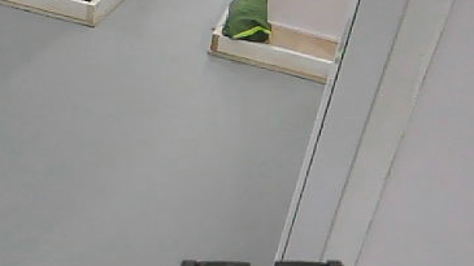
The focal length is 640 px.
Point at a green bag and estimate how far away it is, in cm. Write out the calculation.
Location: (247, 14)
Edge pixels: (226, 18), (266, 18)
Size in pixels = 266 - 226 = 40 px
True size ≈ 17.7 cm
Distance = focal length · true size / size in pixels = 640 · 17.7 / 40 = 283.2 cm
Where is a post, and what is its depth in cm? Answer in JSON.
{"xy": [391, 40], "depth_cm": 45.6}
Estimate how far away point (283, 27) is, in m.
3.158
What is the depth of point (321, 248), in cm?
54.5
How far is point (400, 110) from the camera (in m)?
0.483
